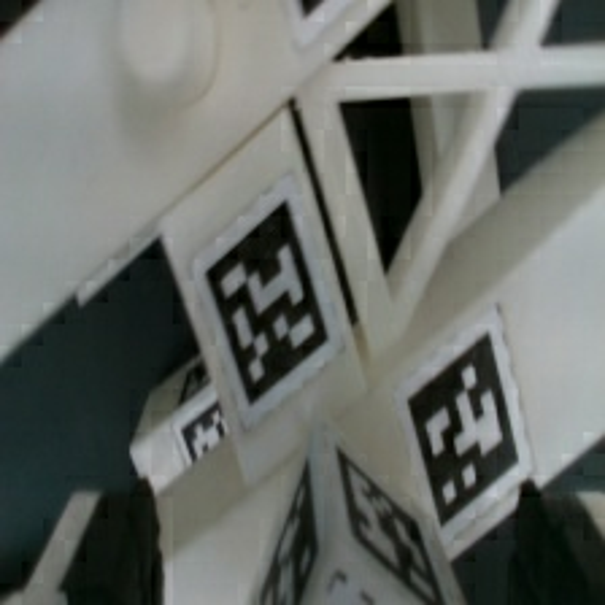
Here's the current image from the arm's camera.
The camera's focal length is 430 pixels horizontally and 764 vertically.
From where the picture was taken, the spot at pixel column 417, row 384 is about 10 cm away.
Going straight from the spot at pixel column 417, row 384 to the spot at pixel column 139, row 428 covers 13 cm.
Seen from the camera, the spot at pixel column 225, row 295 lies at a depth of 9 cm.
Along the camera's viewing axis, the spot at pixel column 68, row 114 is 9 cm out.
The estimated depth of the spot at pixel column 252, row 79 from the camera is 9 cm.
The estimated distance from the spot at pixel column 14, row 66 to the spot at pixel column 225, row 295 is 5 cm.
